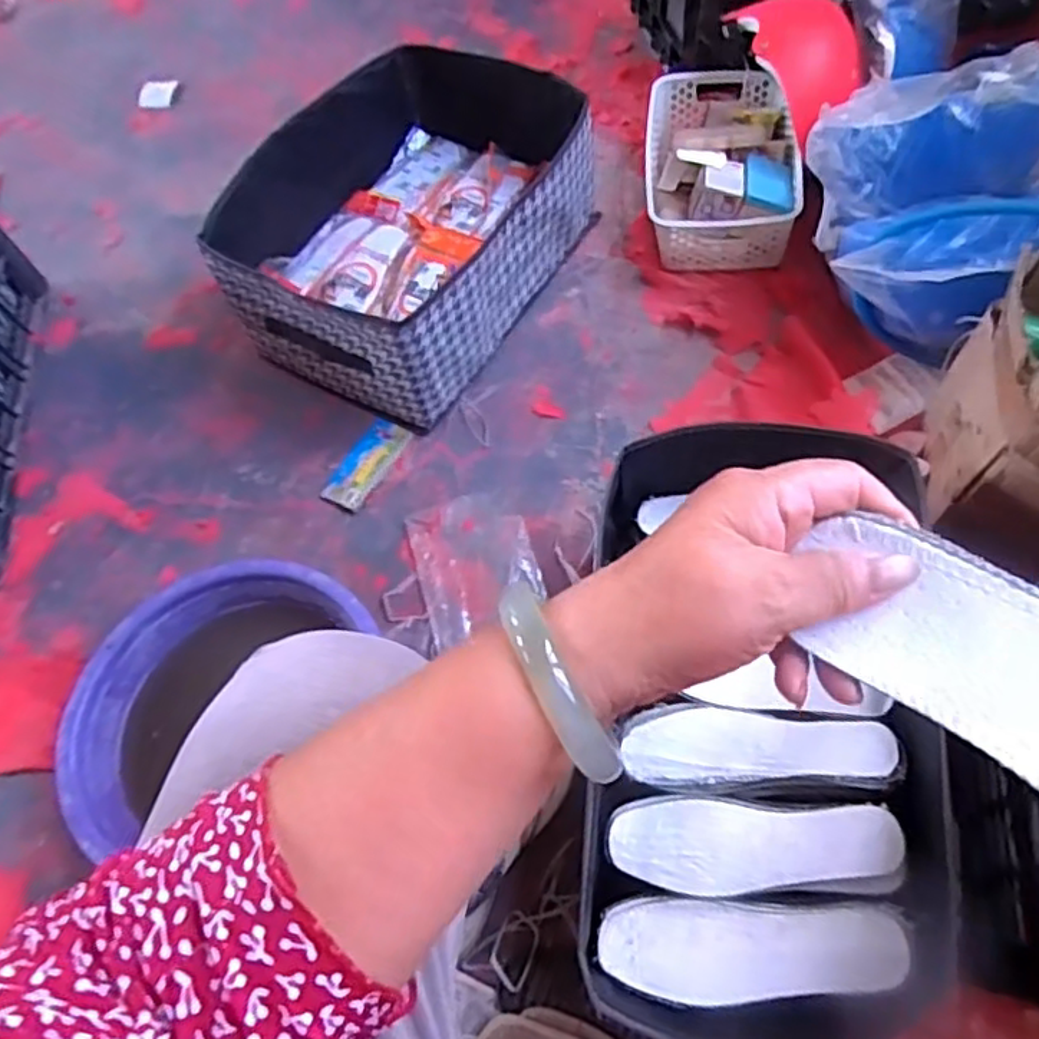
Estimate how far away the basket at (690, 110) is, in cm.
110.0
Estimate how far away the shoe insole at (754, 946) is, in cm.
59.1
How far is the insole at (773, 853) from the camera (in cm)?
63.3
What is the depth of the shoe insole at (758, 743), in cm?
67.4
